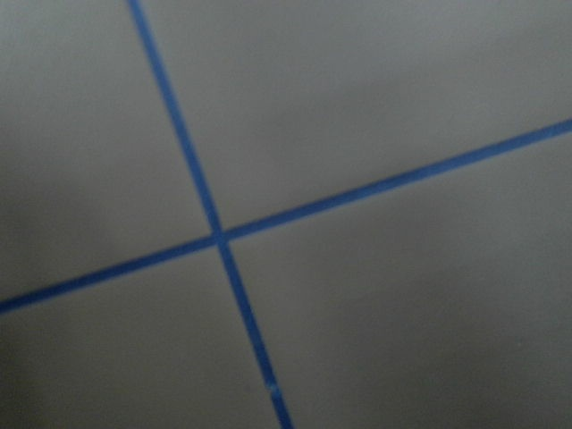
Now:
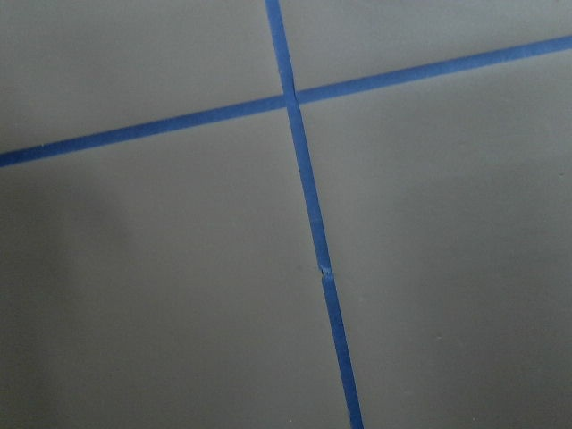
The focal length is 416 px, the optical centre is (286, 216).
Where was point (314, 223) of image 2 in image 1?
[255, 347]
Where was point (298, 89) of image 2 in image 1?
[225, 228]
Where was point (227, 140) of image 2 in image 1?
[166, 281]
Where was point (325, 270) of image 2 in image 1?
[272, 388]
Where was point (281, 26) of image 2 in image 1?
[203, 174]
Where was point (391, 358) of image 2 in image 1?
out of view
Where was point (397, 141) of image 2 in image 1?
[322, 264]
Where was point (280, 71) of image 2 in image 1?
[206, 213]
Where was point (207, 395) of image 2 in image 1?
out of view
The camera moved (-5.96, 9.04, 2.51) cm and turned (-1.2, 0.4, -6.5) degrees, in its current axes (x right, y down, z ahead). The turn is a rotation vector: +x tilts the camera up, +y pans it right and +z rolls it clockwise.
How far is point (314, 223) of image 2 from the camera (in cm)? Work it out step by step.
Same point in image 1: (255, 347)
Lens distortion: small
With the camera's turn undone = (255, 347) rotated by (1.2, -0.4, 6.5) degrees = (238, 333)
Shift in y = 333 - 223 = 110 px
Pixels from centre = 333 - 216 = 117 px
Depth = (focal length · move down - pixels from centre · move ahead) / shift = (416 · 9.04 - 117 · 2.51) / 110 = (3760.64 - 293.67) / 110 = 3466.97 / 110 = 31.5 cm
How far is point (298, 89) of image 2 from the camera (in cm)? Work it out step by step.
Same point in image 1: (225, 228)
Lens distortion: small
With the camera's turn undone = (225, 228) rotated by (1.2, -0.4, 6.5) degrees = (222, 212)
Shift in y = 212 - 89 = 123 px
Pixels from centre = 212 - 216 = -4 px
Depth = (focal length · move down - pixels from centre · move ahead) / shift = (416 · 9.04 - (-4) · 2.51) / 123 = (3760.64 - (-10.04)) / 123 = 3770.68 / 123 = 30.7 cm
